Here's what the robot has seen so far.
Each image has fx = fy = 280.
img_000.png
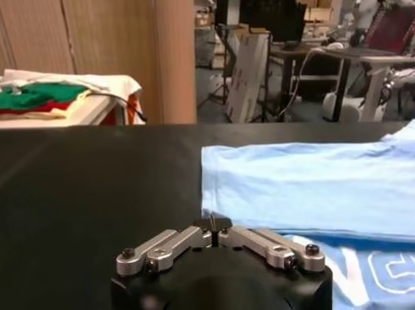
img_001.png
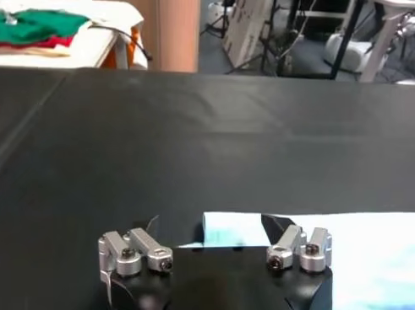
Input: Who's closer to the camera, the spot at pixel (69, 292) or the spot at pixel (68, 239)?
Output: the spot at pixel (69, 292)
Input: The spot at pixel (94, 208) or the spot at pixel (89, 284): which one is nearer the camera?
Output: the spot at pixel (89, 284)
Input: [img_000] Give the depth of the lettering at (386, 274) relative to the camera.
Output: approx. 267 millimeters
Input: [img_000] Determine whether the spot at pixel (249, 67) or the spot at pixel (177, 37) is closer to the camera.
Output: the spot at pixel (177, 37)
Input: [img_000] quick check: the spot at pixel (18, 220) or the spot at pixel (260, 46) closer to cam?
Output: the spot at pixel (18, 220)
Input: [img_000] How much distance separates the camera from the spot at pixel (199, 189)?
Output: approx. 406 millimeters
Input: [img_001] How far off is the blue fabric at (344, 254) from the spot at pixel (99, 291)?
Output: approx. 222 millimeters
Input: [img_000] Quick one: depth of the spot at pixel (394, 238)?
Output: approx. 304 millimeters
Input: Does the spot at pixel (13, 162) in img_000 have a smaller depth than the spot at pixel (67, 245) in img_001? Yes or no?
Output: no
